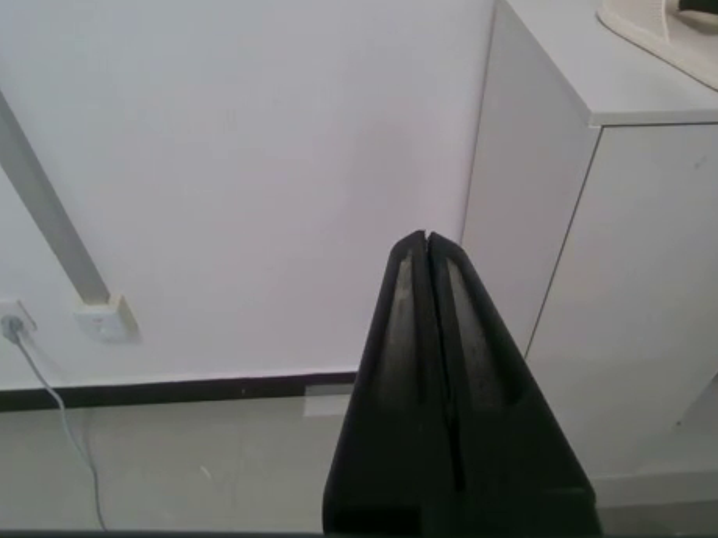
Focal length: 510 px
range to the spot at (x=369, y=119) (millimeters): 677
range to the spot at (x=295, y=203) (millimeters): 762
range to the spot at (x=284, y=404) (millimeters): 1077
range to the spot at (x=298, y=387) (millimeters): 1077
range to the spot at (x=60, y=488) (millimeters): 970
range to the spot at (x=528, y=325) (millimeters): 533
